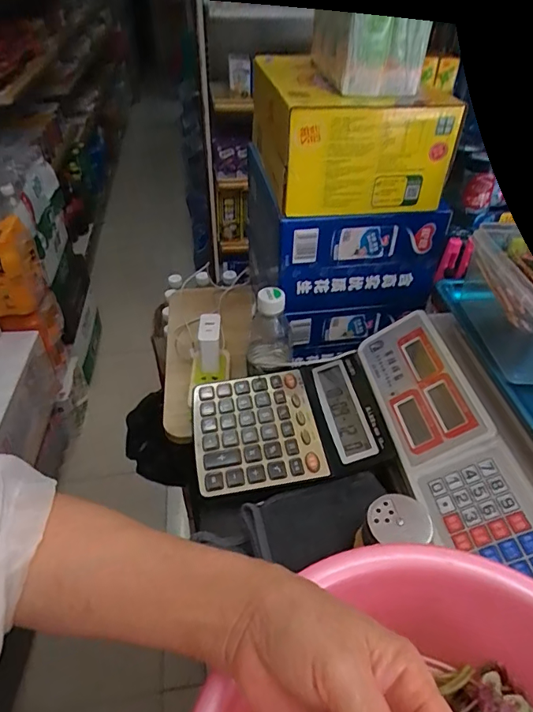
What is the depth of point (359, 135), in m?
0.51
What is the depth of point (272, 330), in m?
0.56
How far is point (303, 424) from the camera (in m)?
0.51
